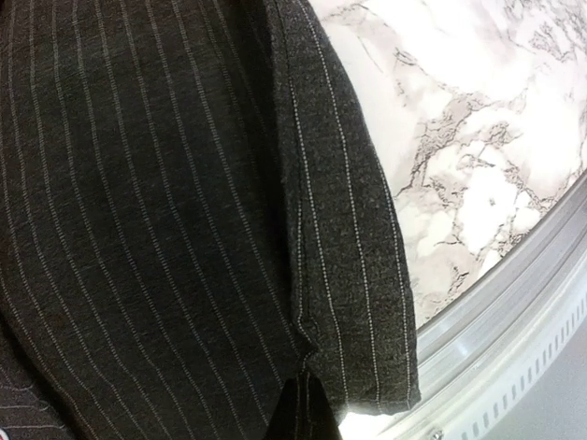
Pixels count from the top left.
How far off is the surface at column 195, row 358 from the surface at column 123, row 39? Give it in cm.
13.5 centimetres
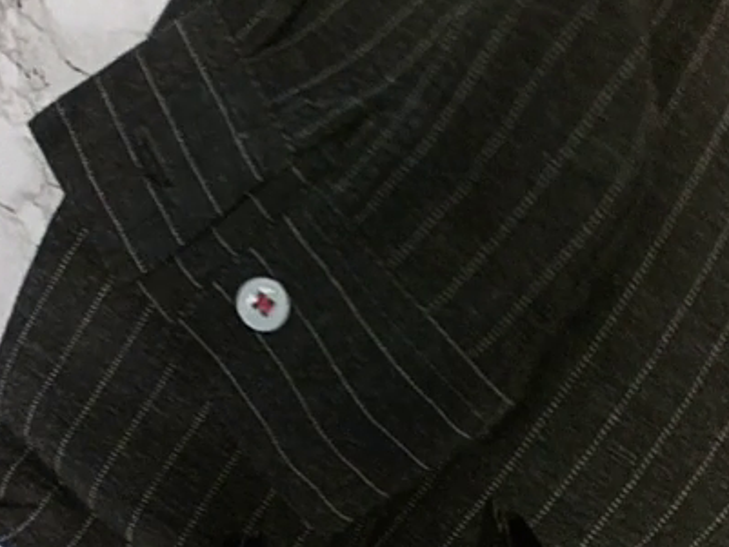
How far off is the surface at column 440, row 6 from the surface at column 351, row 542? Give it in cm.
11.6 centimetres
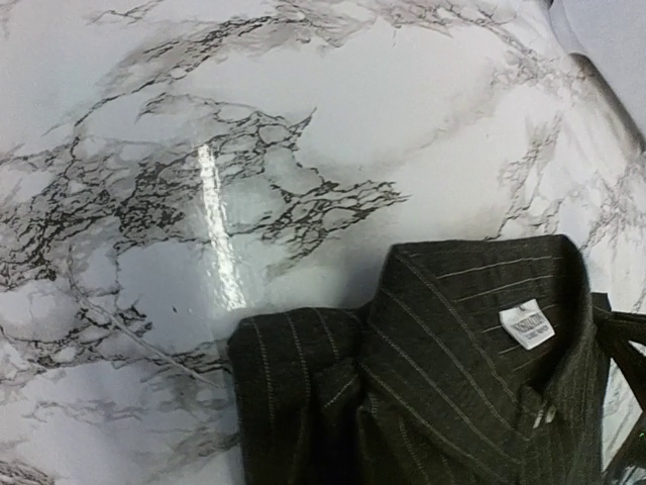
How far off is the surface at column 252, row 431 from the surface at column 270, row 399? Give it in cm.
1.5 centimetres
